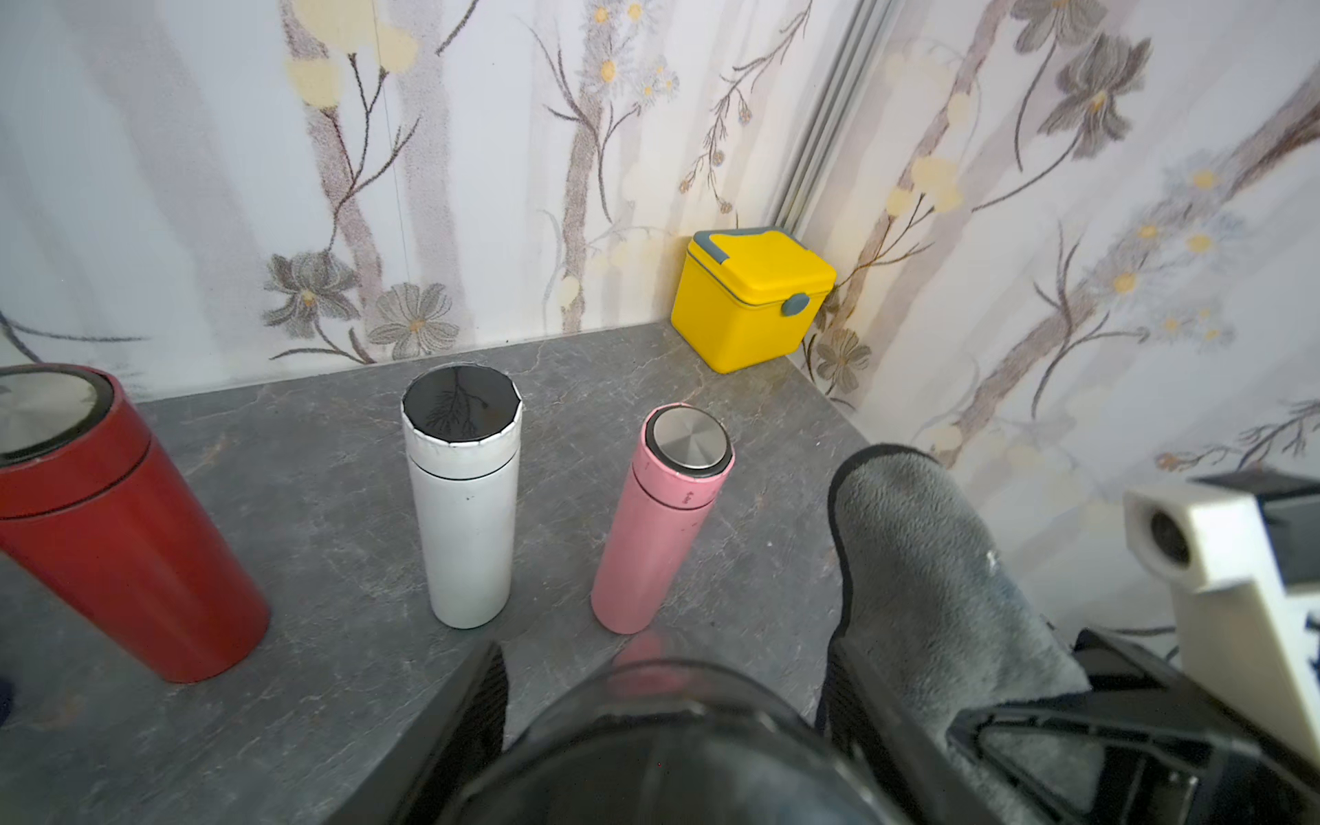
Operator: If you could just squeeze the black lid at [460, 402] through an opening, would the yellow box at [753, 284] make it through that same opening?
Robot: no
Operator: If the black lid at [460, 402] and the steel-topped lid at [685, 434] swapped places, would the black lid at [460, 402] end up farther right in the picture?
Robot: yes
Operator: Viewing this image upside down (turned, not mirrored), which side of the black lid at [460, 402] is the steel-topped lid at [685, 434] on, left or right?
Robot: left
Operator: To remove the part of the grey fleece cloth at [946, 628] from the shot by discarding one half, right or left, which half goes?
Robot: right
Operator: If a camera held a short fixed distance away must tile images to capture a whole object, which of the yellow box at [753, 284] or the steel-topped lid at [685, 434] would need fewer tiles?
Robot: the steel-topped lid
